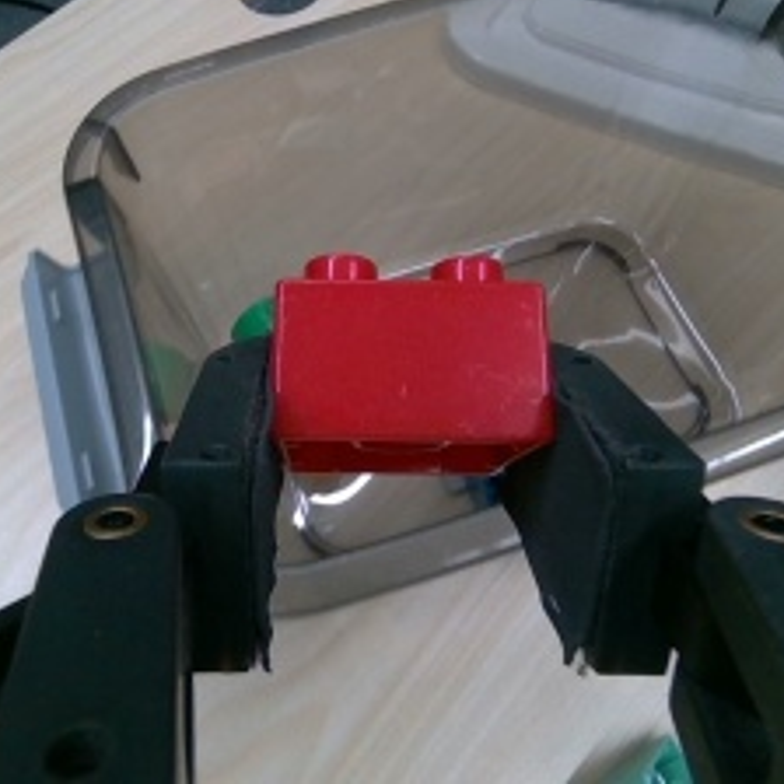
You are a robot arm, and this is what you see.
Q1. How wide is the small red two-stud plastic brick @ (407, 355) from the gripper's point of view?
a. 20 millimeters b. 33 millimeters c. 13 millimeters
A1. b

